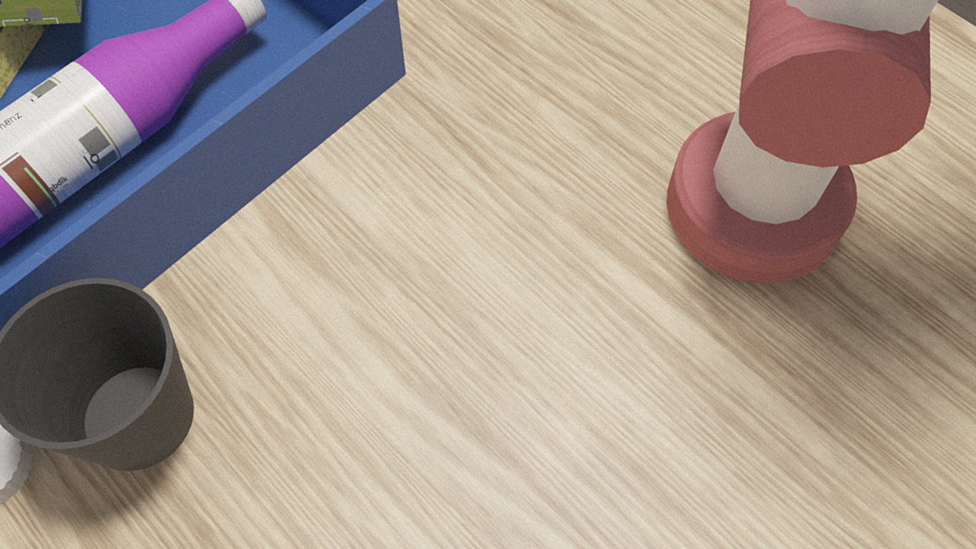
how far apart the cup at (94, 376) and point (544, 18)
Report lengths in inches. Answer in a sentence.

It's about 14.7 in.

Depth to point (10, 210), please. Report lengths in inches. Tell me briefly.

Roughly 20.0 in.

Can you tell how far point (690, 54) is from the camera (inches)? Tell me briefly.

Roughly 24.3 in.

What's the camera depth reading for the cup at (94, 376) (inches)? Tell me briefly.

Roughly 19.3 in.

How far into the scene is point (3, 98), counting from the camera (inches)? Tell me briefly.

23.4 in, roughly.

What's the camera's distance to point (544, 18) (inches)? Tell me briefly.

About 24.8 in.

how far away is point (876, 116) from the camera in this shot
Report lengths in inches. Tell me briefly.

15.8 in from the camera.

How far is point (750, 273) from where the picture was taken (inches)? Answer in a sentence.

I'd estimate 20.5 in.

